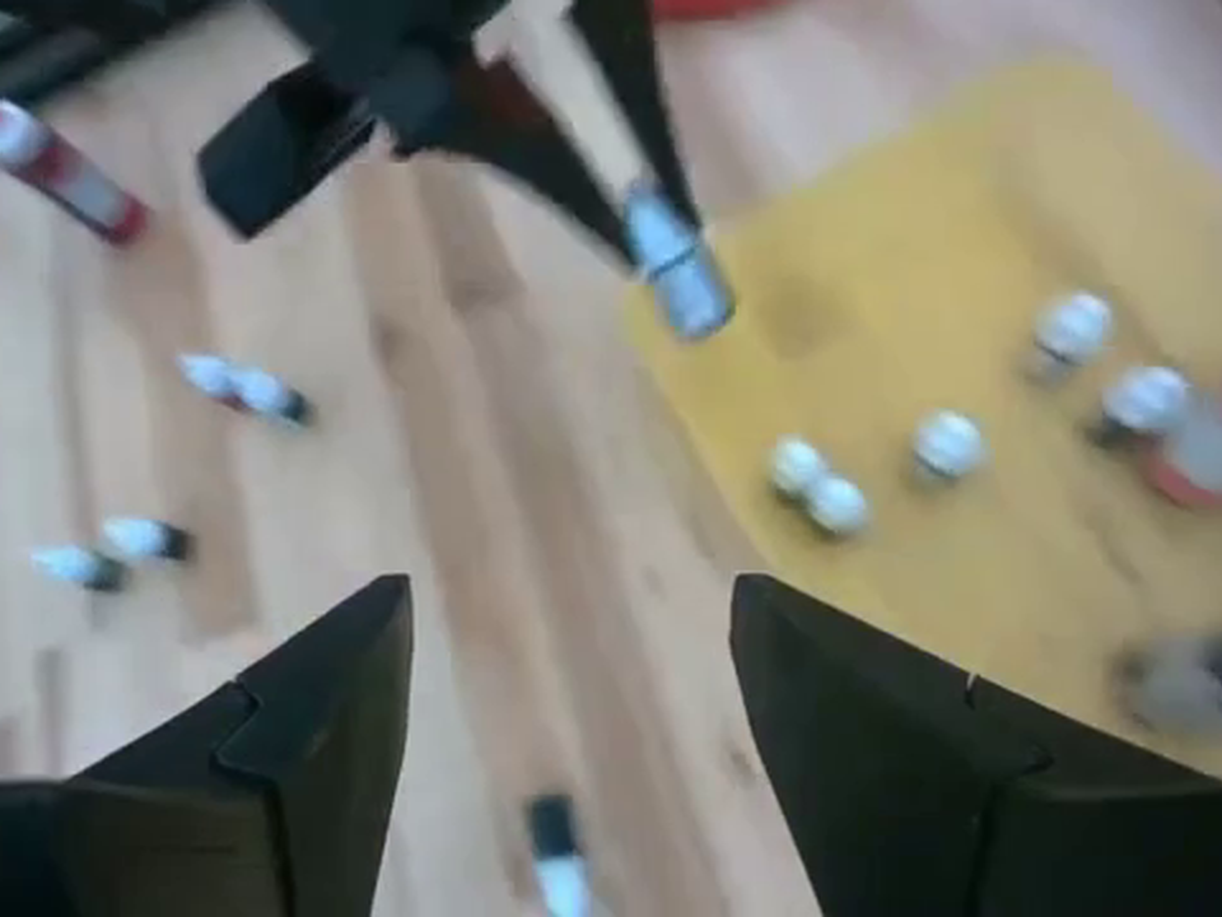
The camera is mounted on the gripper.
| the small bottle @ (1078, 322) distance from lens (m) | 0.29 |
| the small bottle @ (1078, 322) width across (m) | 0.02 |
